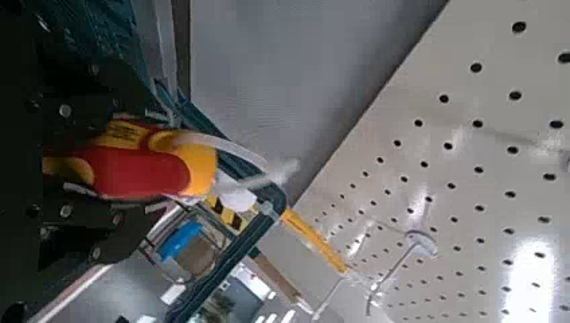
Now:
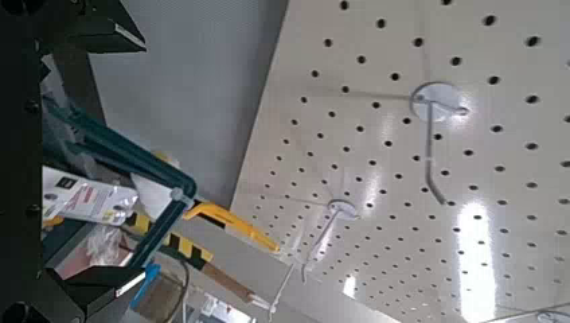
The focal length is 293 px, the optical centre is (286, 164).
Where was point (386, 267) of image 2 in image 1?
[451, 311]
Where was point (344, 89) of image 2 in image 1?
[476, 123]
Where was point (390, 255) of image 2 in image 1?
[462, 302]
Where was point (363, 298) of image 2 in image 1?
out of view
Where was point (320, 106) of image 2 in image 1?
[437, 135]
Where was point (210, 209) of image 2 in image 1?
[285, 215]
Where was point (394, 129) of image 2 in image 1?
[526, 181]
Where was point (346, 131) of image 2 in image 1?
[459, 167]
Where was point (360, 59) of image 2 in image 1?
[514, 95]
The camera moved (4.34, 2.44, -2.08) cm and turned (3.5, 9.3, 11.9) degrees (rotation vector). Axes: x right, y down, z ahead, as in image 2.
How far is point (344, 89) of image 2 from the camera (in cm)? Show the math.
Same point in image 1: (476, 123)
Lens distortion: small
Without the rotation = (476, 123) rotated by (-3.5, -9.3, -11.9) degrees = (404, 114)
Shift in x = 404 − 344 = 60 px
Pixels from centre = 404 − 286 = 118 px
Depth = (focal length × move right − pixels from centre × move ahead) / shift = (293 × 4.34 − 118 × (-2.08)) / 60 = (1271.62 − (-245.44)) / 60 = 1517.06 / 60 = 25.3 cm
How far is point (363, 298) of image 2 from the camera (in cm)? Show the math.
Same point in image 1: out of view, so can't triangulate
Depth ≈ 49.4 cm
